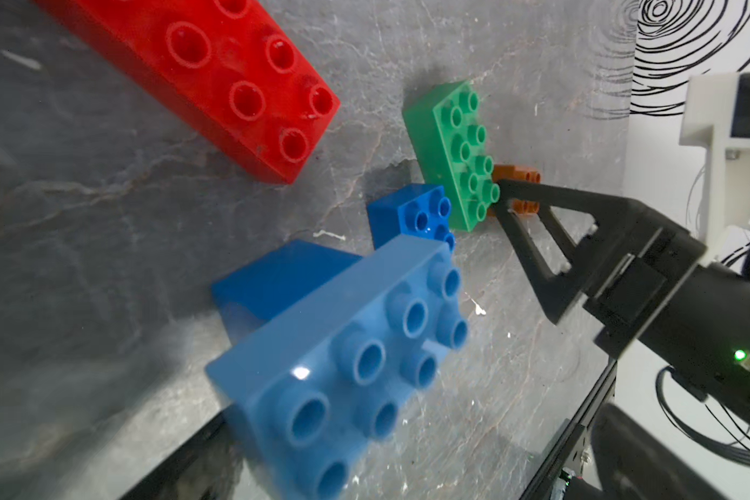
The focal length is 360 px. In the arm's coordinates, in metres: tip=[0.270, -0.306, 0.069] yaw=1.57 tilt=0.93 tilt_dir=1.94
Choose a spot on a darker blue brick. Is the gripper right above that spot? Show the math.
Darker blue brick: pixel (277, 280)
Going straight down, the gripper lands at: (285, 344)
Offset right in the picture ≈ -0.012 m
Offset up in the picture ≈ 0.030 m
Picture right, in the arm's axes = (cos(yaw), sin(yaw)) = (cos(1.57), sin(1.57)) = (0.001, 1.000)
Picture up, in the arm's axes = (-sin(yaw), cos(yaw)) = (-1.000, 0.001)
Move = offset right * picture right + offset up * picture up = -0.012 * (0.001, 1.000) + 0.030 * (-1.000, 0.001) = (-0.030, -0.012) m
New position = tip + move = (0.270, -0.306) + (-0.030, -0.012) = (0.240, -0.318) m
Distance to move = sqrt((-0.030)^2 + (-0.012)^2) = 0.032 m
Lined up (within 0.02 m)? 0.032 >= 0.02, so no
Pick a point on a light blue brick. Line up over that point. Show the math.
Light blue brick: pixel (349, 365)
Going straight down, the gripper lands at: (285, 344)
Offset right in the picture ≈ -0.020 m (measured parallel to the ground, though from here the point appears right of the landing spot)
Offset up in the picture ≈ 0.023 m (measured parallel to the ground, though from here the point appears below the landing spot)
Picture right, in the arm's axes = (cos(yaw), sin(yaw)) = (cos(1.57), sin(1.57)) = (0.001, 1.000)
Picture up, in the arm's axes = (-sin(yaw), cos(yaw)) = (-1.000, 0.001)
Move = offset right * picture right + offset up * picture up = -0.020 * (0.001, 1.000) + 0.023 * (-1.000, 0.001) = (-0.023, -0.020) m
New position = tip + move = (0.270, -0.306) + (-0.023, -0.020) = (0.247, -0.326) m
Distance to move = sqrt((-0.023)^2 + (-0.020)^2) = 0.030 m
Lined up to begin with (within 0.02 m)? 0.030 >= 0.02, so no
